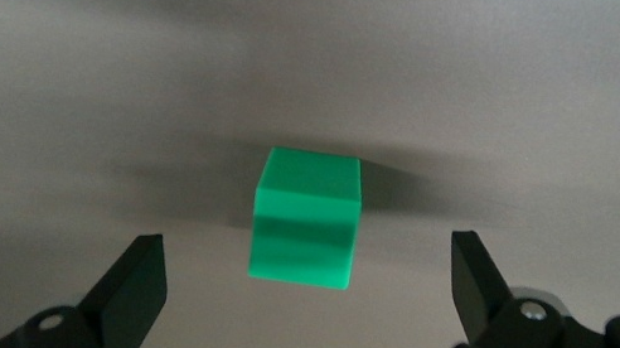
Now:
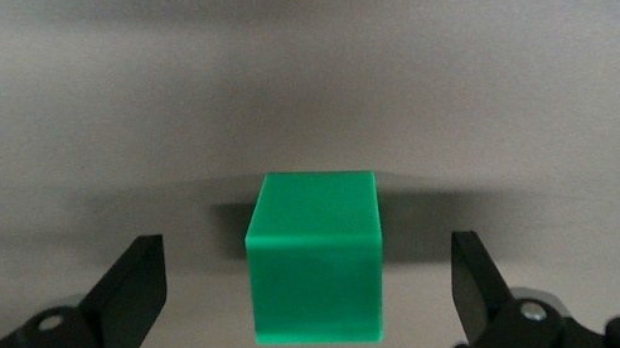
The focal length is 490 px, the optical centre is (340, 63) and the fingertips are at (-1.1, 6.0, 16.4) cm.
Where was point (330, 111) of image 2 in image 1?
[326, 92]
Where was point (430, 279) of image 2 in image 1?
[389, 236]
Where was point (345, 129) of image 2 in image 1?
[336, 107]
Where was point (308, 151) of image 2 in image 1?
[302, 122]
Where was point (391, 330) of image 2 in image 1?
[354, 278]
